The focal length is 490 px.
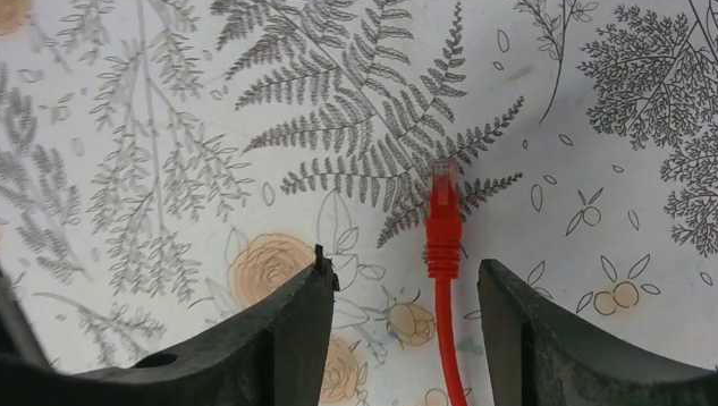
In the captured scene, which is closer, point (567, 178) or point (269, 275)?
point (567, 178)

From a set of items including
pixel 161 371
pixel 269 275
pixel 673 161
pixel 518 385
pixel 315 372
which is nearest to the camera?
pixel 161 371

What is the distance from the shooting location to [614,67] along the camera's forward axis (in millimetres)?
170

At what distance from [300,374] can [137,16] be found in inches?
7.04

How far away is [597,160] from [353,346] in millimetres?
118

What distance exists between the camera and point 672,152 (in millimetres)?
166

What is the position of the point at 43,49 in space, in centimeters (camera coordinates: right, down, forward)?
(-13.7, -6.7, 22.8)

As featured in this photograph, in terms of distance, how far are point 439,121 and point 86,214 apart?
15.8 cm

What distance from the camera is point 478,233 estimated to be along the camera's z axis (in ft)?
0.601

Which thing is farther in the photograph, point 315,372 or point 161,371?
point 315,372

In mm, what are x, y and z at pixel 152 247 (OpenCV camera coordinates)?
(-87, 19, 217)

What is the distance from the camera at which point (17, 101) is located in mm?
232

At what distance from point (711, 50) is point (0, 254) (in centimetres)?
30.5

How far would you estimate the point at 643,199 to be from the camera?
0.168m

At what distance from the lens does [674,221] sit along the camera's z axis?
166 millimetres

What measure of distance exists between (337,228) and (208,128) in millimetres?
68

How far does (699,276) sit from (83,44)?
26.5 centimetres

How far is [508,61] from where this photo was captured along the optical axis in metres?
0.179

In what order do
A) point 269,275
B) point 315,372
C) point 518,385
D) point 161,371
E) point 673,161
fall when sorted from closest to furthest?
1. point 161,371
2. point 518,385
3. point 315,372
4. point 673,161
5. point 269,275

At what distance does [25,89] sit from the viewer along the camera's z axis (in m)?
0.230

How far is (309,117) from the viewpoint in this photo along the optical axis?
19.9 cm

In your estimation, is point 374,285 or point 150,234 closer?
point 374,285

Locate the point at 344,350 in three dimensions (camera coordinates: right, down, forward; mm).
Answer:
(-6, 59, 197)
